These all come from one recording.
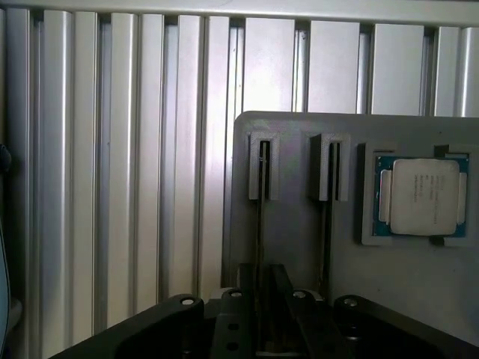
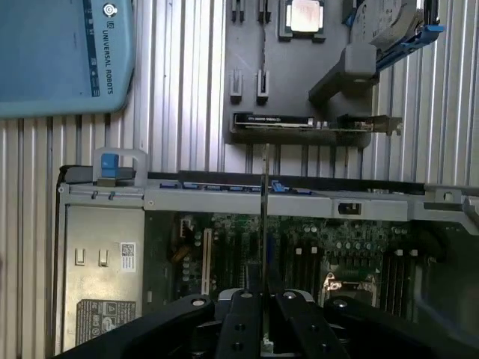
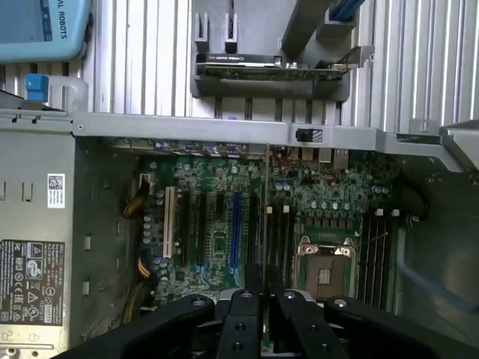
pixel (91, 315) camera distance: 10.1 inches.
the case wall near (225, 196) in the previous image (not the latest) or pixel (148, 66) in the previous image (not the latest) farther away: Pixel (148, 66) in the previous image (not the latest).
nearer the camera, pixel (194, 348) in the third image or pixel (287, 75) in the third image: Pixel (194, 348) in the third image.
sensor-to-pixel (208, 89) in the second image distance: 16.2 inches.
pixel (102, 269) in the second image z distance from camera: 9.8 inches.
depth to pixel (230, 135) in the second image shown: 16.1 inches.
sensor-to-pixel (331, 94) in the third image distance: 15.1 inches.
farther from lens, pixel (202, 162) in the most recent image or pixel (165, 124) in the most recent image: Pixel (202, 162) in the most recent image.
